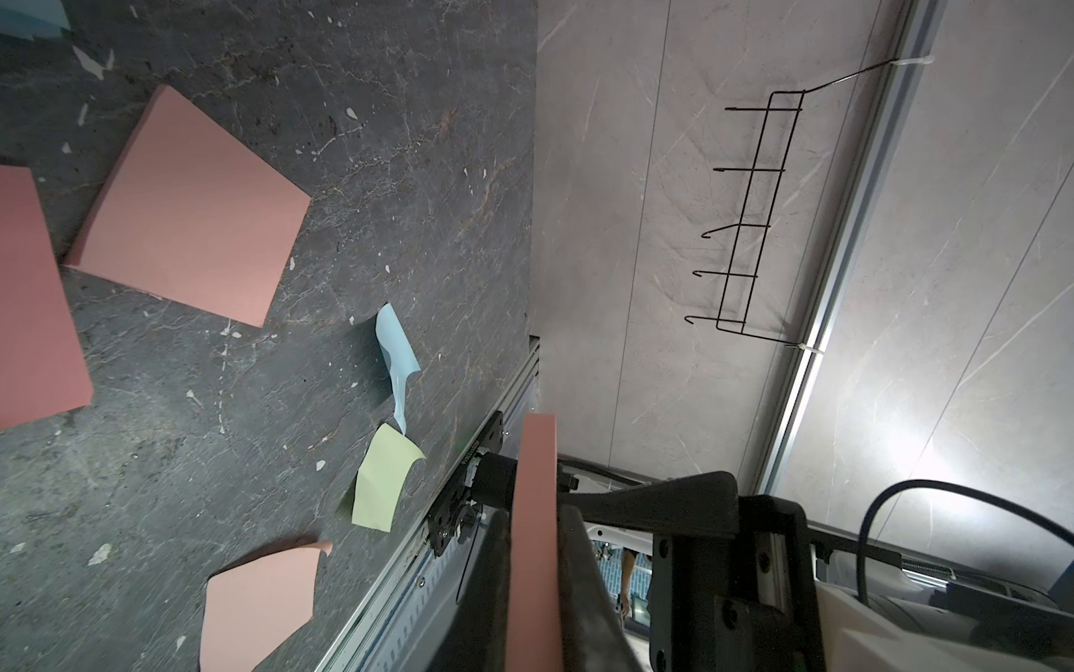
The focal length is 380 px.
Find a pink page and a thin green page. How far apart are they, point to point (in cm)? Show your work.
Pink page: at (192, 225), depth ≈ 16.6 cm
Thin green page: at (393, 451), depth ≈ 34.2 cm
Offset in the image plane ≈ 15.2 cm
Depth offset = 34.2 - 16.6 = 17.6 cm
Distance = sqrt(offset in the image plane^2 + depth offset^2) = sqrt(15.2^2 + 17.6^2) = 23.3 cm
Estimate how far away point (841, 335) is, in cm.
60.4
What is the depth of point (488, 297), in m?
0.50
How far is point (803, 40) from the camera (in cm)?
49.9
